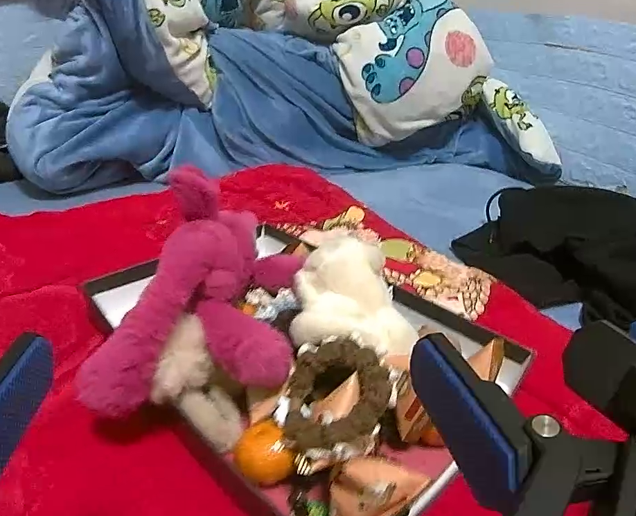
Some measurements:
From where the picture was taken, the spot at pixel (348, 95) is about 84.8 cm away.
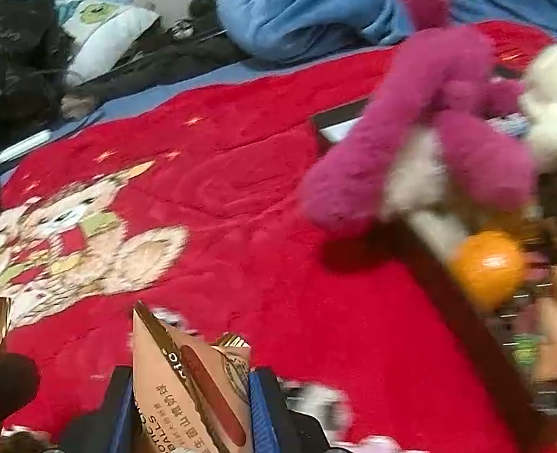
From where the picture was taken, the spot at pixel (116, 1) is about 113.1 cm away.
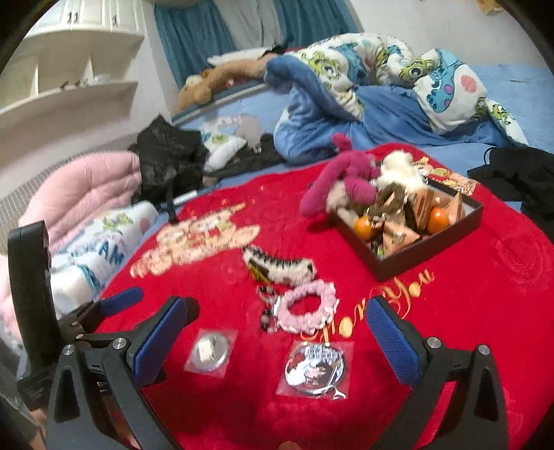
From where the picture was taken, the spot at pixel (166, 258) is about 45.4 cm away.
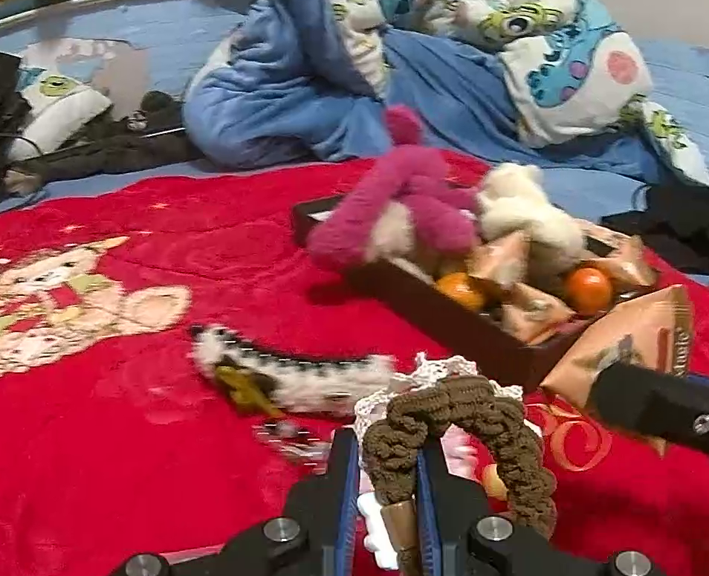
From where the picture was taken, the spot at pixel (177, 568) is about 6.8 cm away.
